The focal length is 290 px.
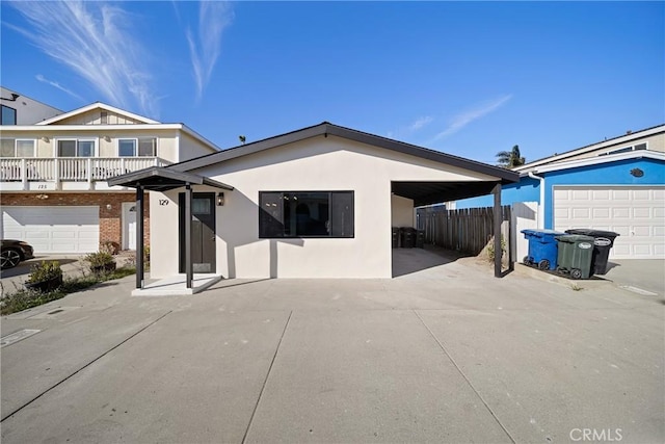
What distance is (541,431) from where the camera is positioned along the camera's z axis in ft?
7.37

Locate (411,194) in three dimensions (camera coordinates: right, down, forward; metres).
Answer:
(3.85, -1.31, 13.82)

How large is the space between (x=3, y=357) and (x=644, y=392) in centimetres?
707

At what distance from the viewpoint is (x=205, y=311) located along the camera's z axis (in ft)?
16.7

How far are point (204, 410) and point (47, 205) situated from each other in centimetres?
1659

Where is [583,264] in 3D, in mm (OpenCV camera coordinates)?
(6224, 1057, 7074)

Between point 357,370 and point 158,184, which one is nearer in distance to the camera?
point 357,370

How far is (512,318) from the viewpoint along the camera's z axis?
184 inches

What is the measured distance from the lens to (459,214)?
12633 mm

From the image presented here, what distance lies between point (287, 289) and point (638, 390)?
5.47 metres

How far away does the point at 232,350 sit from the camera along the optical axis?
142 inches

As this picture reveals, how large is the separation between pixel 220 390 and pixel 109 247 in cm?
1273

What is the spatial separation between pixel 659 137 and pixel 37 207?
27.4 meters

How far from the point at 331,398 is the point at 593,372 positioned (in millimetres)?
2850

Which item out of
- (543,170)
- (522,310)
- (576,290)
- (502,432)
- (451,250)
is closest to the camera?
(502,432)

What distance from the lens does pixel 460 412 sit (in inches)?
96.7

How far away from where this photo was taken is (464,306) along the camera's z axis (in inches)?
209

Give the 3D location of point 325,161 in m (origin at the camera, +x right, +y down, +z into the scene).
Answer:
(-0.18, -1.61, 7.63)

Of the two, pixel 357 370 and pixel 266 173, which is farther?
pixel 266 173

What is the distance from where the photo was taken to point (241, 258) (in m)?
7.65

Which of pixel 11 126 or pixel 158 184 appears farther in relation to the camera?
pixel 11 126

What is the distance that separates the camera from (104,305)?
5.53 metres

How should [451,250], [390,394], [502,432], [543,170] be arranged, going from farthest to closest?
[451,250]
[543,170]
[390,394]
[502,432]
